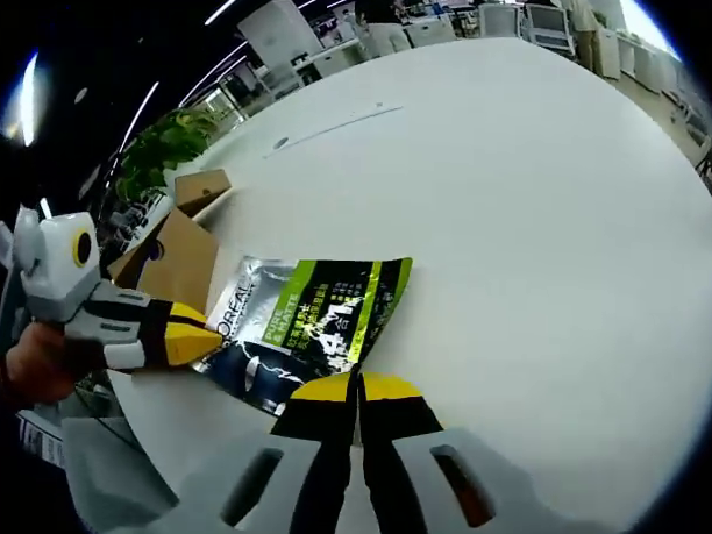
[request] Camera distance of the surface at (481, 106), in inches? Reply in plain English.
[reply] In this image, the depth of the surface at (481, 106) is roughly 9.2 in.
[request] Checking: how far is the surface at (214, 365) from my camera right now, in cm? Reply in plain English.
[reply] The surface at (214, 365) has a depth from the camera of 15.9 cm.
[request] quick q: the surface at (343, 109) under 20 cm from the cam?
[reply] No
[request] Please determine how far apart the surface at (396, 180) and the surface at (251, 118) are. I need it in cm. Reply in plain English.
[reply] Straight-line distance, the surface at (396, 180) to the surface at (251, 118): 102.2 cm.
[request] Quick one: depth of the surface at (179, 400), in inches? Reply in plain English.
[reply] The surface at (179, 400) lies at roughly 7.6 in from the camera.
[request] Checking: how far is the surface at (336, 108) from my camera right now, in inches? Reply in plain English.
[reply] From where the picture was taken, the surface at (336, 108) is about 16.3 in away.
